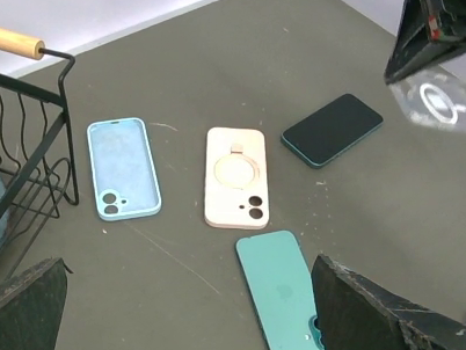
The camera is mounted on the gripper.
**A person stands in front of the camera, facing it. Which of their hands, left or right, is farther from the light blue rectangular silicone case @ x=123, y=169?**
Left

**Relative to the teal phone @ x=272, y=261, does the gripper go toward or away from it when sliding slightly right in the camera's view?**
Toward

